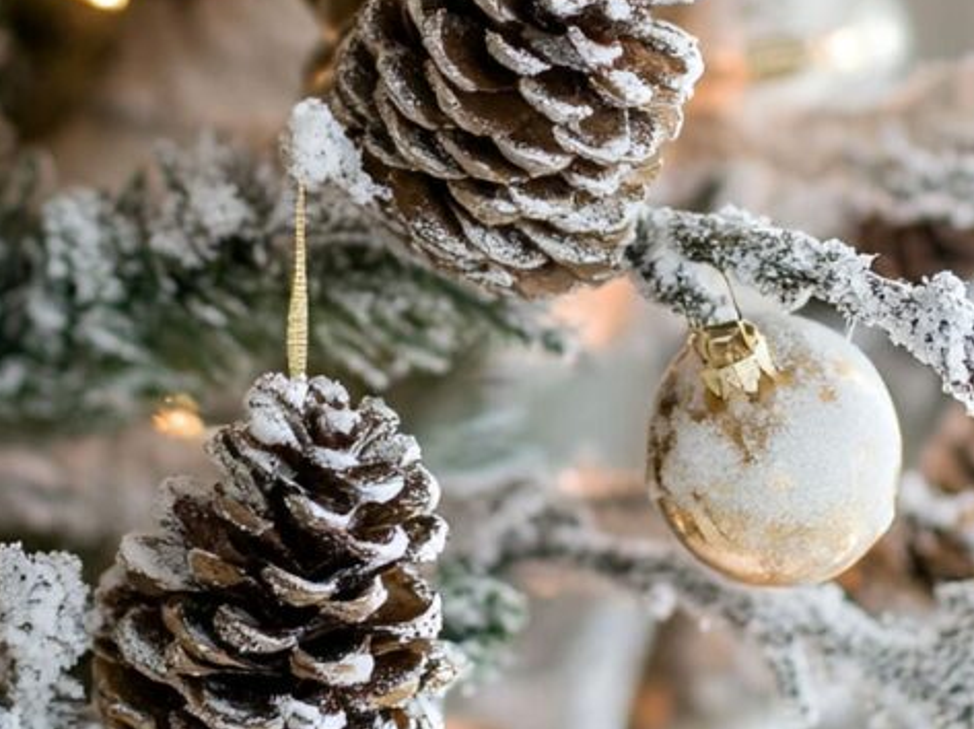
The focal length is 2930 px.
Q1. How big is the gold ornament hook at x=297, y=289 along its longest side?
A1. 1.5 inches

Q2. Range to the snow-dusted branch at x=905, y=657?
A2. 25.0 inches

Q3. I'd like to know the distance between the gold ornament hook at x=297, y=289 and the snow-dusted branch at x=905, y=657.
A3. 6.5 inches

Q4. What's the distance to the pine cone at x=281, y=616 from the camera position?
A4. 21.3 inches

